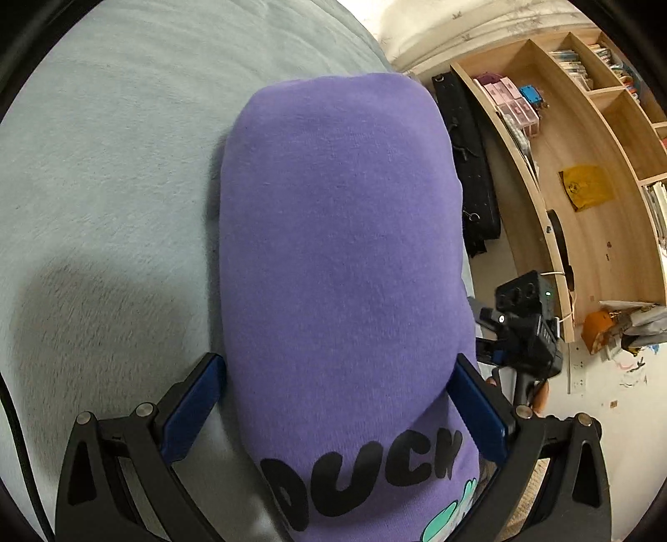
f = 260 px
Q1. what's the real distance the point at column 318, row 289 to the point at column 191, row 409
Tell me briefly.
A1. They're about 2.5 inches apart.

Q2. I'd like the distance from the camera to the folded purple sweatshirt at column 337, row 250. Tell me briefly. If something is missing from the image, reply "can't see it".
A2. 3.6 inches or so.

